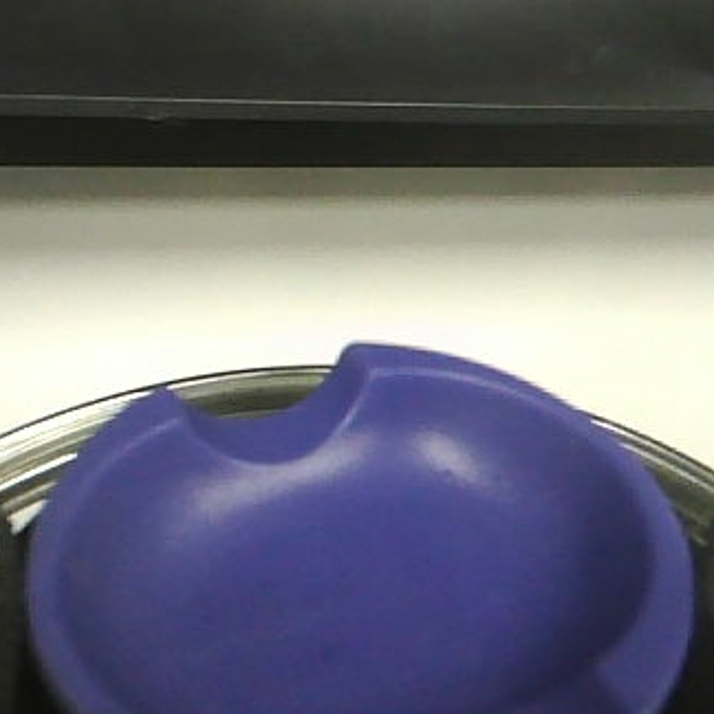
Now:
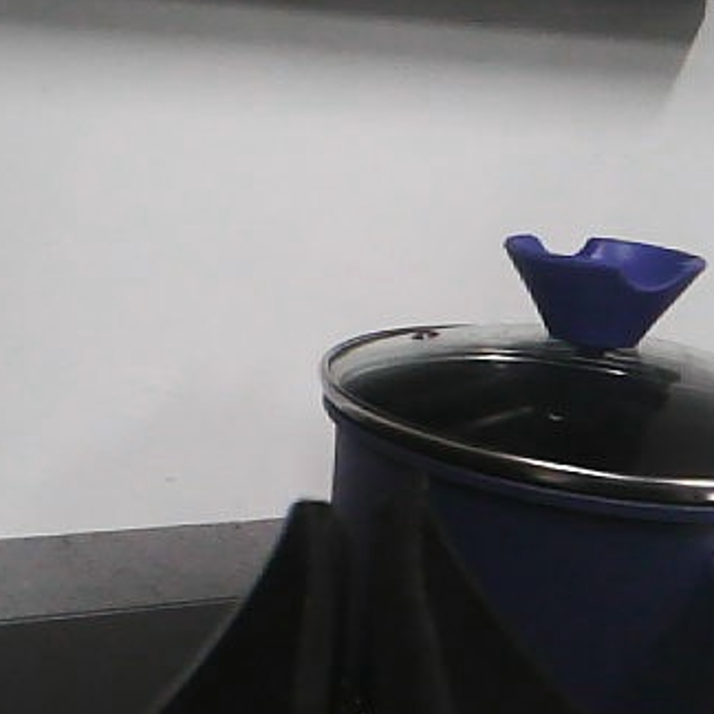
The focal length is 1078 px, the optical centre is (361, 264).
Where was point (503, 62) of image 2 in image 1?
[572, 245]
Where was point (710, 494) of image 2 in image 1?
out of view
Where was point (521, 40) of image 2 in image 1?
[595, 216]
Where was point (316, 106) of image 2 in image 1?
[334, 319]
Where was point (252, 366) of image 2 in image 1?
hidden
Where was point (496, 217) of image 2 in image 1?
hidden
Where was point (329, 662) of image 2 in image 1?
on the gripper
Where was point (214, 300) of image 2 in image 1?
hidden
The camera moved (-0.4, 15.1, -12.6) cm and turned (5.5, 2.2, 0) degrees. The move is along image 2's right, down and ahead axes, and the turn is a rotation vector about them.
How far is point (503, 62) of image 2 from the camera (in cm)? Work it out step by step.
Same point in image 1: (572, 245)
Lens distortion: small
Corrected for the turn = (572, 245) rotated by (-5.5, -2.2, 0) degrees = (530, 348)
Disparity in y = 348 - 62 = 286 px
Pixels from centre = 348 - 264 = 84 px
Depth = (focal length * move down - pixels from centre * move ahead) / disparity = (1078 * 15.1 - 84 * (-12.6)) / 286 = (16277.8 - (-1058.4)) / 286 = 17336.2 / 286 = 60.6 cm
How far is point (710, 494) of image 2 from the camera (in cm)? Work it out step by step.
Same point in image 1: out of view, so can't triangulate
Estimated depth ~ 25.8 cm
